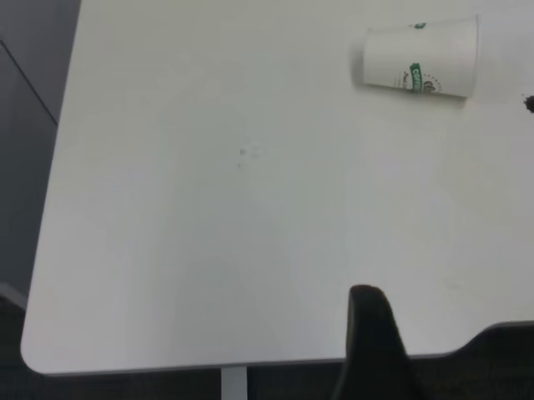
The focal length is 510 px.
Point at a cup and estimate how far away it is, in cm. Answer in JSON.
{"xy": [430, 57], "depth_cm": 55.5}
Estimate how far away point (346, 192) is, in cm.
54.5
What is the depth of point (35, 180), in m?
0.921
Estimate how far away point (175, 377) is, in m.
1.255
